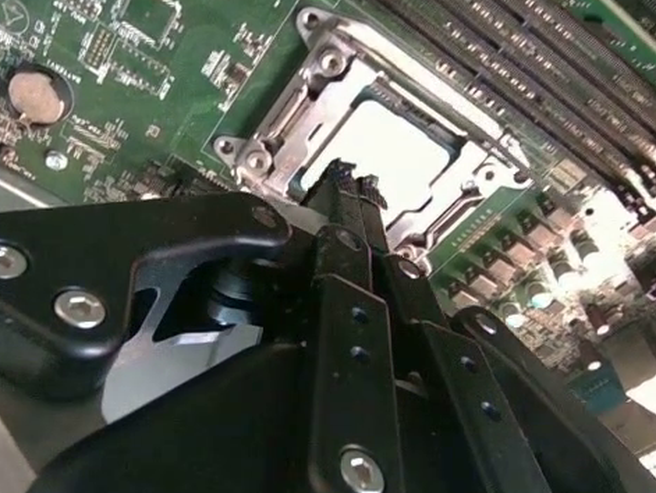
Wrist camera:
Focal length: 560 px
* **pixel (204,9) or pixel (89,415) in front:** pixel (89,415)
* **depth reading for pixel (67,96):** 0.194 metres
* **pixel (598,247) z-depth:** 0.221 metres
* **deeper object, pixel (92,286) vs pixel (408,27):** pixel (408,27)
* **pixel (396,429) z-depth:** 0.072 metres
